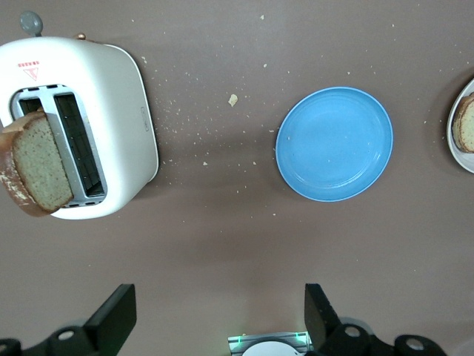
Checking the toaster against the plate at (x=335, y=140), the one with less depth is the toaster.
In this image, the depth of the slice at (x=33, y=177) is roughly 302 mm.
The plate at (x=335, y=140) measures 198 mm across.
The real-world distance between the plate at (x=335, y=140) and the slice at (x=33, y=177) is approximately 438 mm.
